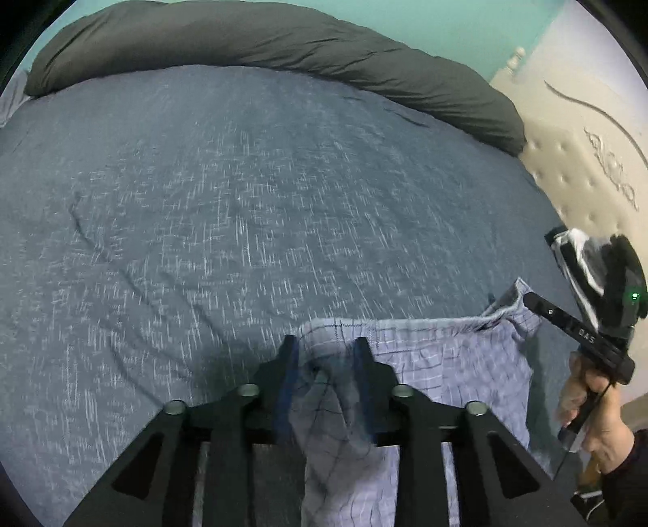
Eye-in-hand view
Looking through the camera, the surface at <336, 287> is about 190 mm away.
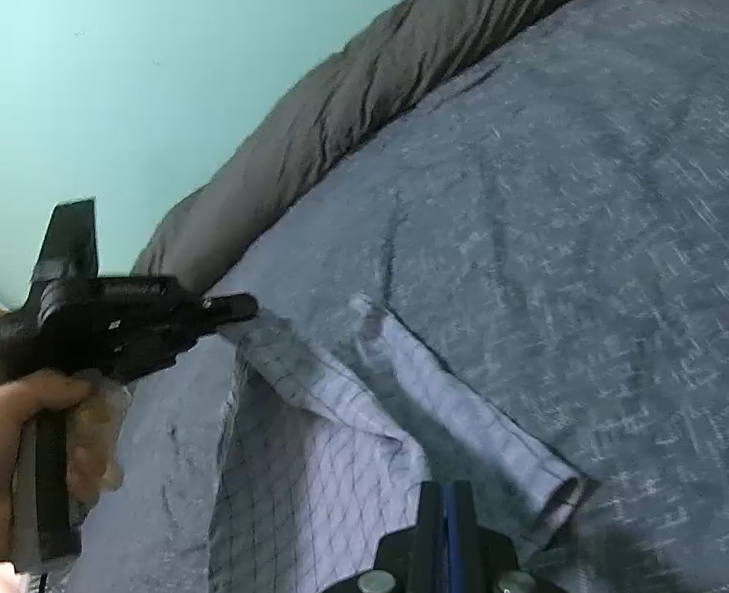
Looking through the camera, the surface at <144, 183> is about 1271 mm away.
